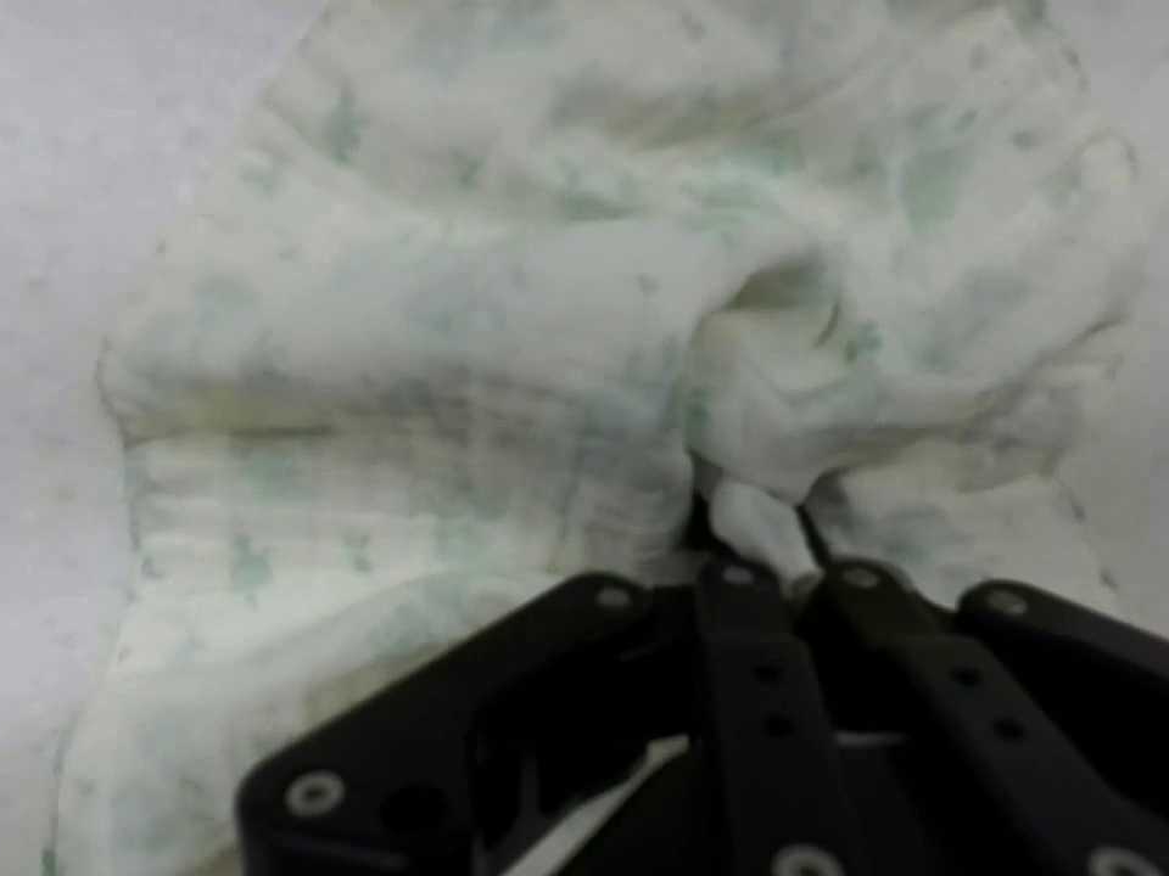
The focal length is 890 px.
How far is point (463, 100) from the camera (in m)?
0.14
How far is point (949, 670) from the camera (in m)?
0.10
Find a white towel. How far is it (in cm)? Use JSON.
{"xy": [415, 342], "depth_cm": 14.1}
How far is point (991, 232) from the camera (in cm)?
14.6
